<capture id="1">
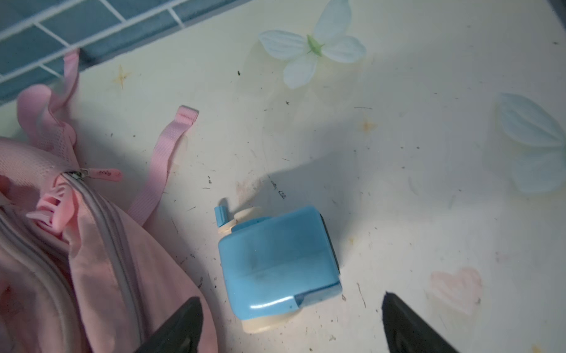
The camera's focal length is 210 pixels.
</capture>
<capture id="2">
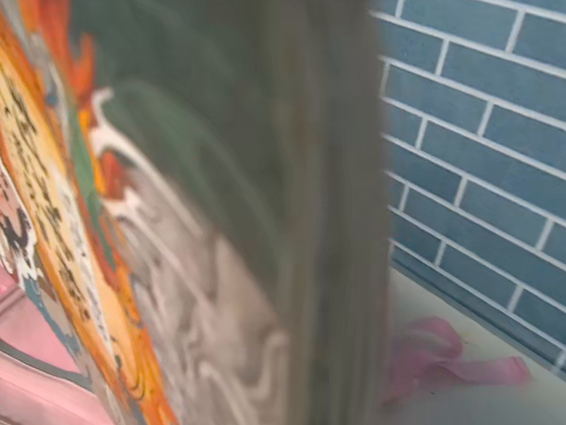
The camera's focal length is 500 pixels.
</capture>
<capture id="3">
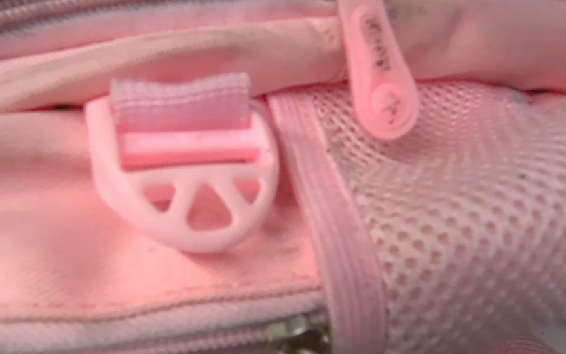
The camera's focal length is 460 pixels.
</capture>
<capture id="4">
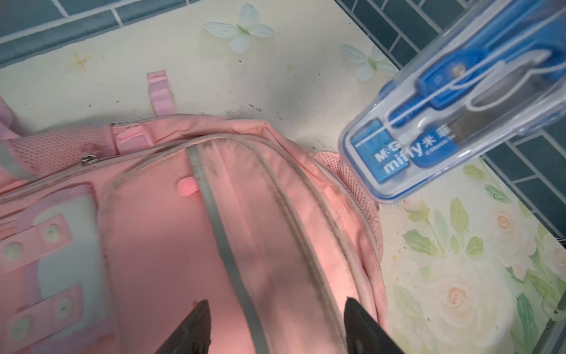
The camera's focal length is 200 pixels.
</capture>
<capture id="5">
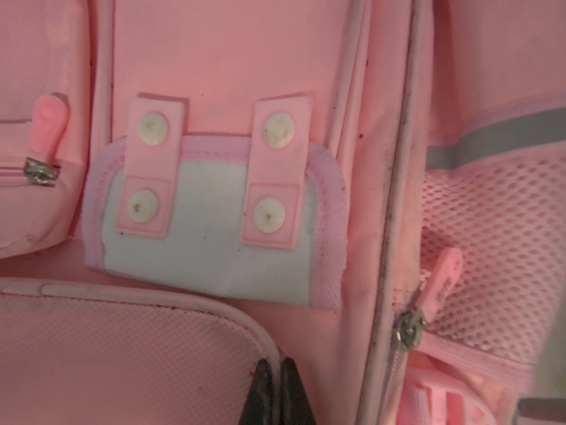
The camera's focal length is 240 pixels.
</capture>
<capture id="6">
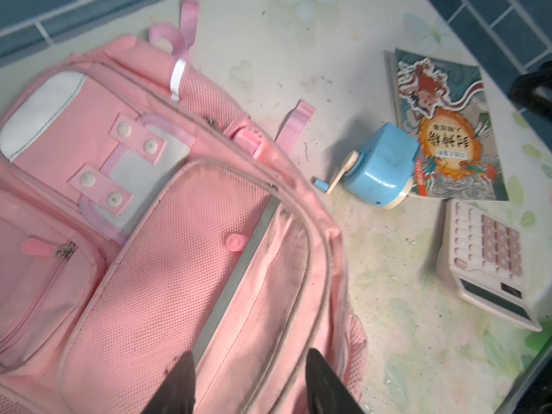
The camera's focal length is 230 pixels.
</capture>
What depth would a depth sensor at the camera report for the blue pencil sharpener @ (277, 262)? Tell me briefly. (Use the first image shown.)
Approximately 13.8 centimetres.

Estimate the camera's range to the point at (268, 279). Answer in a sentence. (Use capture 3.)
The camera is 8.7 centimetres from the point at (268, 279).

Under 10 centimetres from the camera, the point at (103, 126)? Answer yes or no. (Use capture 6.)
no

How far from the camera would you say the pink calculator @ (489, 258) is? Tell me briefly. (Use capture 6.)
Roughly 34.9 centimetres from the viewpoint.

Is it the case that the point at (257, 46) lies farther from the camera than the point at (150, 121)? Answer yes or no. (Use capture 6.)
yes

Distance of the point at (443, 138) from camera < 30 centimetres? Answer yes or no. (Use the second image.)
no

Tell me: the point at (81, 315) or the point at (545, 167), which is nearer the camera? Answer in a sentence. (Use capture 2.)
The point at (81, 315) is nearer.

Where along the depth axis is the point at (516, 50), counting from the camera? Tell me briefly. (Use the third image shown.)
Roughly 12.7 centimetres.

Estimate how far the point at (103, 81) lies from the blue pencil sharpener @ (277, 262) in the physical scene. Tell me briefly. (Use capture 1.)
Estimated: 33.4 centimetres.

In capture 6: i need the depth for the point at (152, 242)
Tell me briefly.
Roughly 19.8 centimetres from the viewpoint.

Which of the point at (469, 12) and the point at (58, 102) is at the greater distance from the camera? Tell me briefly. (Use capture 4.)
Farther: the point at (58, 102)

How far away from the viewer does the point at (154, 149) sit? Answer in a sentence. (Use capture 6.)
I'd say 22.7 centimetres.

